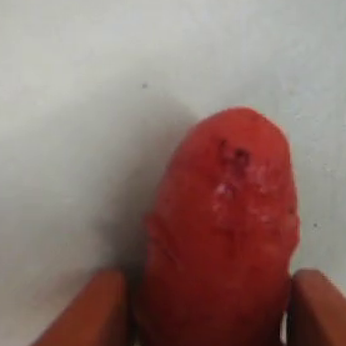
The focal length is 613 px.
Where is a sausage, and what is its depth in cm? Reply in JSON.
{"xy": [221, 198], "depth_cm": 9.6}
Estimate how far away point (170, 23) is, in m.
0.114
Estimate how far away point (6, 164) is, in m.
0.109
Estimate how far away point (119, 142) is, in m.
0.115
